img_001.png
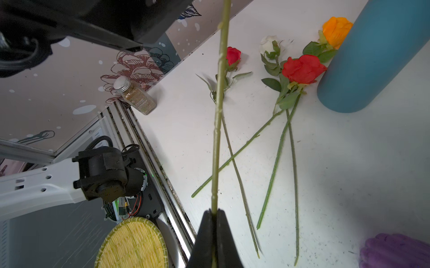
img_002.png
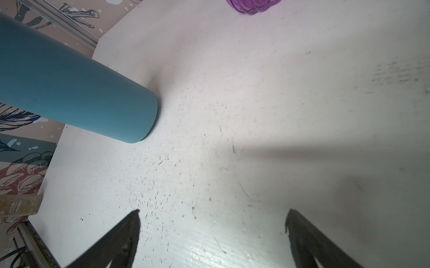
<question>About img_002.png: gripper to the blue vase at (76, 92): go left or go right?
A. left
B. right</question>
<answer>A</answer>
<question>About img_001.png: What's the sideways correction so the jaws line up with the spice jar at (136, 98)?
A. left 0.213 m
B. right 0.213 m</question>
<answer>A</answer>
